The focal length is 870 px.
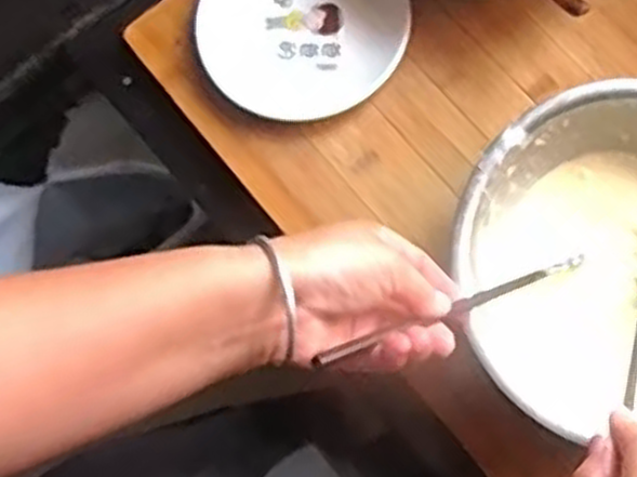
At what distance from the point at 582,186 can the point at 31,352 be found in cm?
34.1

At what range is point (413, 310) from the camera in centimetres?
46.2

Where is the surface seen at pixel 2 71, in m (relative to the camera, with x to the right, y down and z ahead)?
(-0.238, -0.130, 0.702)

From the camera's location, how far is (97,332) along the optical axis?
0.391 meters

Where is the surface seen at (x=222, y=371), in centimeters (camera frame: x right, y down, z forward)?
(-4.2, 5.9, 41.9)

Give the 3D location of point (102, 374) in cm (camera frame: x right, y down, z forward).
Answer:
(-8.9, 5.6, 39.6)

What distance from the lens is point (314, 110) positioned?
61.4 centimetres

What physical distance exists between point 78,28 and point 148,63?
0.294 ft

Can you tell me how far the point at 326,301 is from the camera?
418mm

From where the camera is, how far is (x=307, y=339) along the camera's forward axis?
1.387 ft

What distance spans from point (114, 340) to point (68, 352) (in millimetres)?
18

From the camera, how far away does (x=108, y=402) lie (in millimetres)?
404

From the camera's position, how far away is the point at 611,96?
511 millimetres

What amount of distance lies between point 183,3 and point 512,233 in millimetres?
296

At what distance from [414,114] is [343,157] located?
0.193ft

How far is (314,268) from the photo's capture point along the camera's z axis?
1.364 feet

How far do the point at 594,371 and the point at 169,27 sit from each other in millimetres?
381

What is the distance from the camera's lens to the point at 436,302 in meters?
0.465
